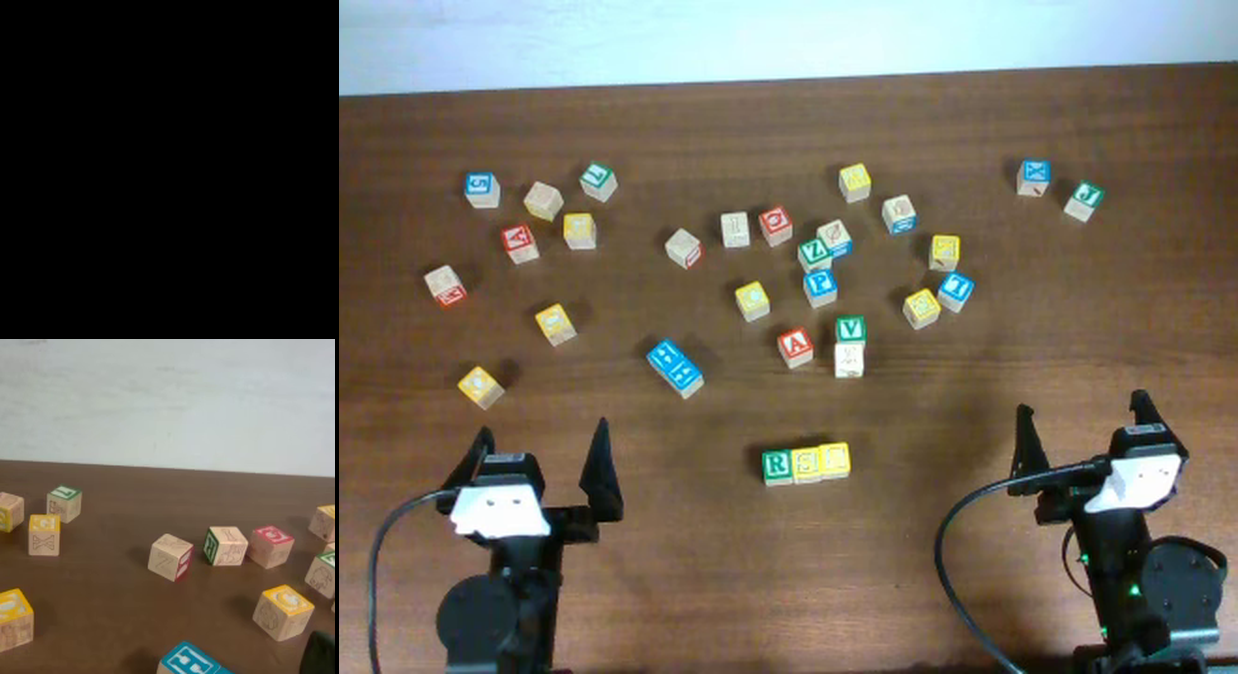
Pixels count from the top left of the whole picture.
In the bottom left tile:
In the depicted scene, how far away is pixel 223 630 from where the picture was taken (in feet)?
1.189

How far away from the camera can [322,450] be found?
2.308ft

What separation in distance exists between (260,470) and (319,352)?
0.181 m

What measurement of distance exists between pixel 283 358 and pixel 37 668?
524mm

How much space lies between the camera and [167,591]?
0.393 m

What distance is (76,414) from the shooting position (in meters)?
0.584

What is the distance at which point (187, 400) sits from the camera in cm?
61.4

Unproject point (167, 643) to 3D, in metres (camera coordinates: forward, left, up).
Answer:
(0.334, 0.001, -0.110)

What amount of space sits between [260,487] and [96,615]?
14.89 inches

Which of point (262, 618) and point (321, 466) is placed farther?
point (321, 466)

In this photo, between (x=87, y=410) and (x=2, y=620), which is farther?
(x=87, y=410)

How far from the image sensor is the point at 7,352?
0.523 meters

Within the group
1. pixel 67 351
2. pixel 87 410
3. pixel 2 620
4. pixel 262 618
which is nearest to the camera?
pixel 2 620

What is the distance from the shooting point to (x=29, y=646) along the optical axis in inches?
11.75

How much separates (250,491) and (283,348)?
19.7 cm

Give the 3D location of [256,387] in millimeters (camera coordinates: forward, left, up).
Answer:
(628, -120, 168)

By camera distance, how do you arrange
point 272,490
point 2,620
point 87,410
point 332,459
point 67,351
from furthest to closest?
point 332,459 > point 272,490 > point 87,410 > point 67,351 > point 2,620

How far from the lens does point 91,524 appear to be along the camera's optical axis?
47.3 centimetres

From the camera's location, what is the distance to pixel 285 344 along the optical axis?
1.994ft

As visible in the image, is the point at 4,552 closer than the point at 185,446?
Yes

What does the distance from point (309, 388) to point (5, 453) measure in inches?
17.67

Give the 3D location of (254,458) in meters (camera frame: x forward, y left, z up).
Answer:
(0.684, -0.129, 0.074)
